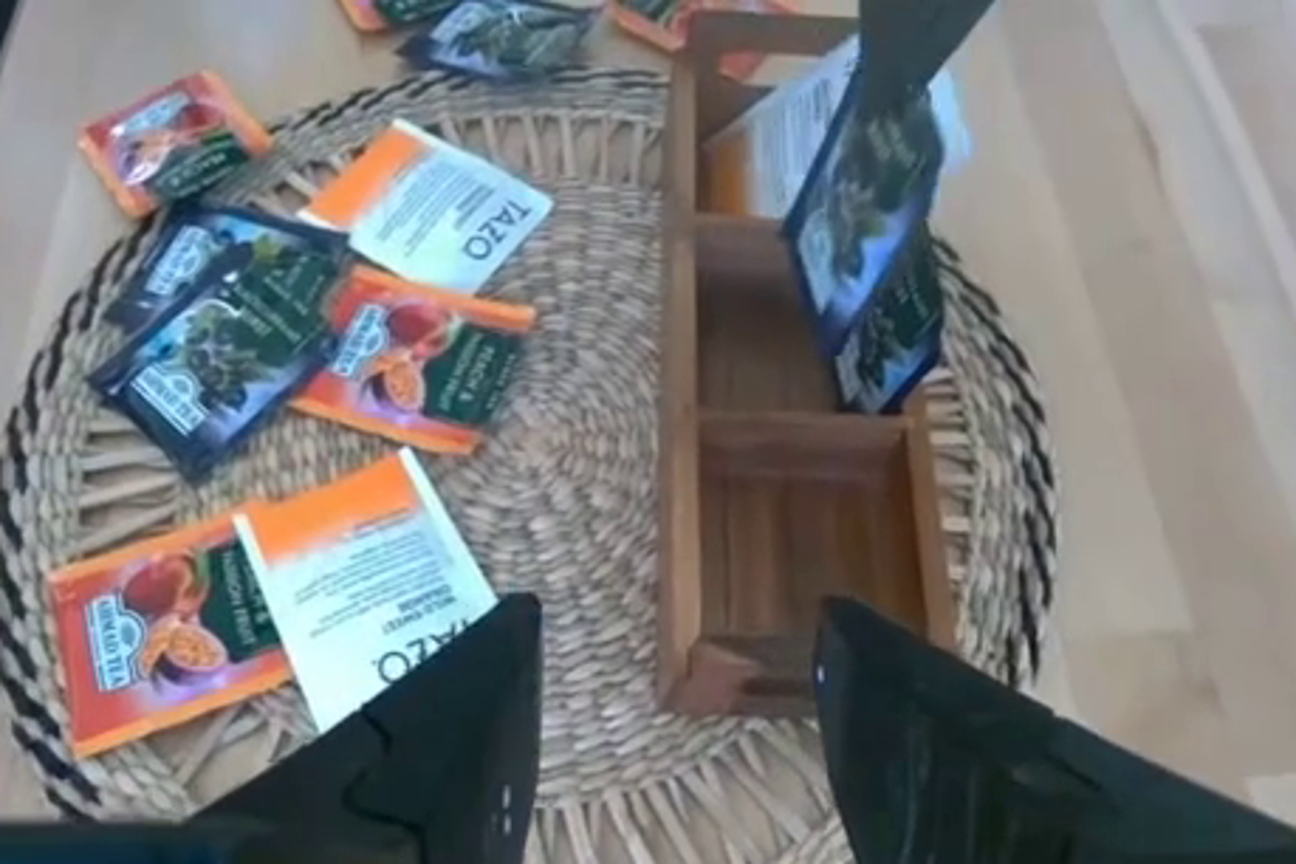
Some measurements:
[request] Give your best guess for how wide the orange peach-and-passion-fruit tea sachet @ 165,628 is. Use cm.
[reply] around 6.5 cm
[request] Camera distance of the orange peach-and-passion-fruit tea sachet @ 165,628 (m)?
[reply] around 0.294 m
